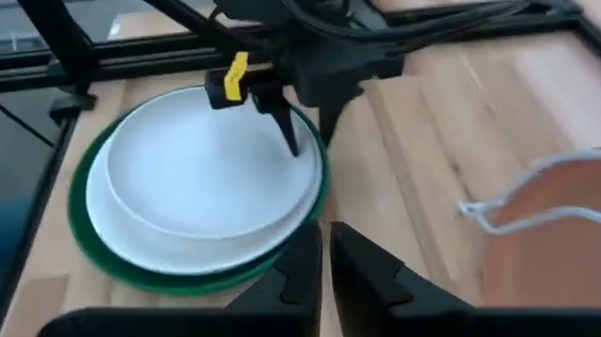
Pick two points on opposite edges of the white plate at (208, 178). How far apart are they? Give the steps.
True span ≈ 19.3 cm
Edges: (110, 143), (307, 188)
Span in the image = √((307 − 110)² + (188 − 143)²) = 202 px
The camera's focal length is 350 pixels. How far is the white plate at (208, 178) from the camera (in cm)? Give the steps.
Distance = focal length × true span / span in the image = 350 × 19.3 / 202 = 33.4 cm
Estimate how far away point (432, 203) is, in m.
0.352
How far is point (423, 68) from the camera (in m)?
0.478
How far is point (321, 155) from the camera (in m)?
0.352
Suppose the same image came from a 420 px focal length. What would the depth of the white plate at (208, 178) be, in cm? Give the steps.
Distance = focal length × true span / span in the image = 420 × 19.3 / 202 = 40.1 cm
